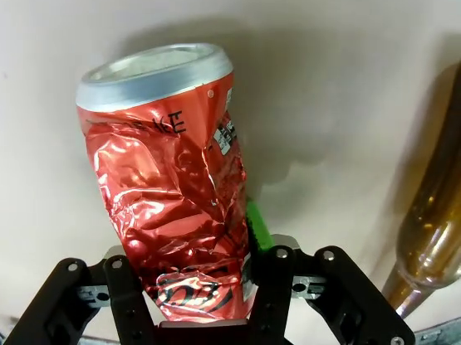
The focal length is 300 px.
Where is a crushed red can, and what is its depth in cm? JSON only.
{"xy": [164, 154], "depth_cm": 8.8}
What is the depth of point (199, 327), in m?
0.077
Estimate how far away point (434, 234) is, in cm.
11.4
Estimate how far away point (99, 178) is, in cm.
9.5
